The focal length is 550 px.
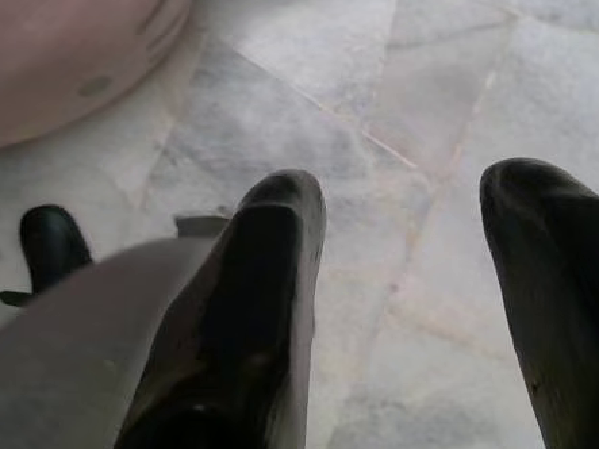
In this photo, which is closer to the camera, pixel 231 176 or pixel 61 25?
pixel 61 25

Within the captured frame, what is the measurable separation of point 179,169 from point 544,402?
22.48 inches

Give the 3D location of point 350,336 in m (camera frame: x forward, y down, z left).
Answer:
(0.635, 0.127, -0.060)

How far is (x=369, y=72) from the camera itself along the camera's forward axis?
22.89 inches

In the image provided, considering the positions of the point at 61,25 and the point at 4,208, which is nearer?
the point at 61,25

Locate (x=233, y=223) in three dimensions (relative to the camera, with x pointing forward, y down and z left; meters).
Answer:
(0.077, 0.000, 0.009)

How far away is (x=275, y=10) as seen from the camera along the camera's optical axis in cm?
57.4

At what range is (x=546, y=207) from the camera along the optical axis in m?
0.075

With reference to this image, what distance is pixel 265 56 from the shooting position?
0.583 m

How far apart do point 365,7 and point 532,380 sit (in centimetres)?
55.7

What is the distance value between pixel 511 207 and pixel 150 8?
428 mm

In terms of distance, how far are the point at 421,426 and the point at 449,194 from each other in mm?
276

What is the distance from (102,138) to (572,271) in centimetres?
61.1

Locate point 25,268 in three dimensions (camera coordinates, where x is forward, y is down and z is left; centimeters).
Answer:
(64.6, 5.0, 31.9)

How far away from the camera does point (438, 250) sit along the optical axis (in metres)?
0.614

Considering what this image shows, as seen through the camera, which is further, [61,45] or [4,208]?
[4,208]

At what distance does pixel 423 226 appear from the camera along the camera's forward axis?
61.0 centimetres

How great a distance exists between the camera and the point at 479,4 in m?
0.566

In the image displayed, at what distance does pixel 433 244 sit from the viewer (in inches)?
24.14

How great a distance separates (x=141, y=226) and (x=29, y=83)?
0.238 m

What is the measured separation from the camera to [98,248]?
63.5 cm
